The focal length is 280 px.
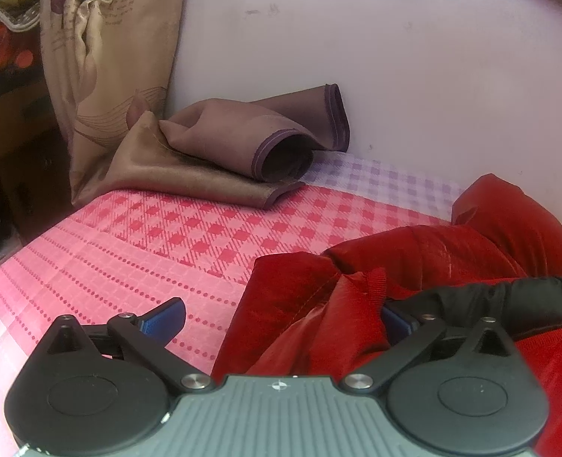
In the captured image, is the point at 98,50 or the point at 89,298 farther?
the point at 98,50

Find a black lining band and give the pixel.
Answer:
[505, 299]

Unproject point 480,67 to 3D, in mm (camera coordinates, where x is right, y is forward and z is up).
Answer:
(230, 218, 188)

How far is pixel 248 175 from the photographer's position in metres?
0.272

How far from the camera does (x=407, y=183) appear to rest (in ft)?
1.070

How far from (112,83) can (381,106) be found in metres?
0.424

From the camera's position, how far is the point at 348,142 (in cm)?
36.5

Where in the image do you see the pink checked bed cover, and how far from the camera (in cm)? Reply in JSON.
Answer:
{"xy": [151, 247], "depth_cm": 21.6}

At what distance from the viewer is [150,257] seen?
0.676 feet

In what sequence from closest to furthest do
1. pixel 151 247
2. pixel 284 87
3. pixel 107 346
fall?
1. pixel 107 346
2. pixel 151 247
3. pixel 284 87

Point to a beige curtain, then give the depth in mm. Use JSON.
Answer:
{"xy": [107, 60], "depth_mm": 333}

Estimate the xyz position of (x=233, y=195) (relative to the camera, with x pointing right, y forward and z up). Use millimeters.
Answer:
(-46, 268, 32)

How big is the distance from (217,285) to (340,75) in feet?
0.989

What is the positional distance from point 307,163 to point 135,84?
1.131 ft

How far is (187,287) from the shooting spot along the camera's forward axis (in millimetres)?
185

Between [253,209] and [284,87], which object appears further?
[284,87]

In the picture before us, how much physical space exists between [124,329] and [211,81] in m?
0.461

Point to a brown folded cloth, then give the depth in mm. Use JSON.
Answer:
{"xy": [245, 146], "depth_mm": 269}

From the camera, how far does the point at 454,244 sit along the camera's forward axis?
0.503 feet

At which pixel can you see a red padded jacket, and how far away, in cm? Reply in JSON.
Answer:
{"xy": [423, 254], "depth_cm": 15.1}

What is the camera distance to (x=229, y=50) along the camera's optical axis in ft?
1.245

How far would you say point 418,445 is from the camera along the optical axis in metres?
0.037
